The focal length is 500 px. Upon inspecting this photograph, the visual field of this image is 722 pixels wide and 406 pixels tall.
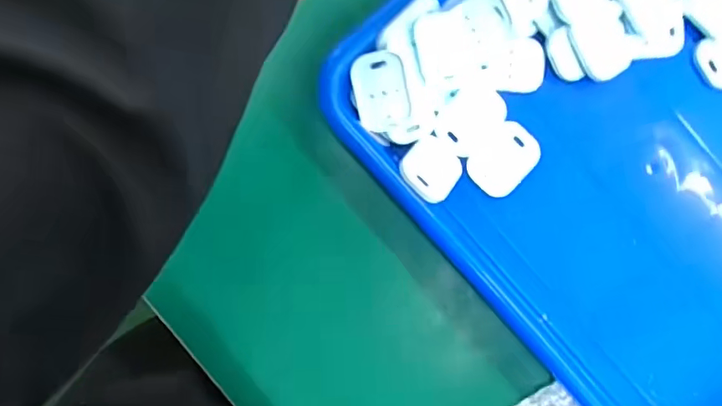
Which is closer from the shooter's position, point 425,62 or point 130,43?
point 130,43

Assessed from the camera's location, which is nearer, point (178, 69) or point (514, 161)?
point (178, 69)

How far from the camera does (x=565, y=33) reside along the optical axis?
0.890 ft

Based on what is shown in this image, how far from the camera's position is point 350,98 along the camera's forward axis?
0.867 ft

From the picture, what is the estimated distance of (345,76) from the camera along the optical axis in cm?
26.1

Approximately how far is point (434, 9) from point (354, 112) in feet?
0.223

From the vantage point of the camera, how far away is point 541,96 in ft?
0.925

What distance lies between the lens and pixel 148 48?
3.28 inches

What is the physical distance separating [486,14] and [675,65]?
0.117 metres

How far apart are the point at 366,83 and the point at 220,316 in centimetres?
15.0

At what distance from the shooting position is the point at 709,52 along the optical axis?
0.282 meters

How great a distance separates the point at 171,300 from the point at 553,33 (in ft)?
0.824

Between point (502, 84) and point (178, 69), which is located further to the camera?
point (502, 84)

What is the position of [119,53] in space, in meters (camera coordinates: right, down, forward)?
(-0.037, -0.023, 0.079)

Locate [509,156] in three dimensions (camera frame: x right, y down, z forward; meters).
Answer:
(0.084, -0.026, 0.282)

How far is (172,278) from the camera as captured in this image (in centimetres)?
26.8

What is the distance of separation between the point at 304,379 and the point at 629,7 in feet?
0.906

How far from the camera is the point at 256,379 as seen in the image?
28.9 cm

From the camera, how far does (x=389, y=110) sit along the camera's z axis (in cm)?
26.4

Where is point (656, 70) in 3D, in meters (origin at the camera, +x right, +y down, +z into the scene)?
(0.169, -0.076, 0.287)
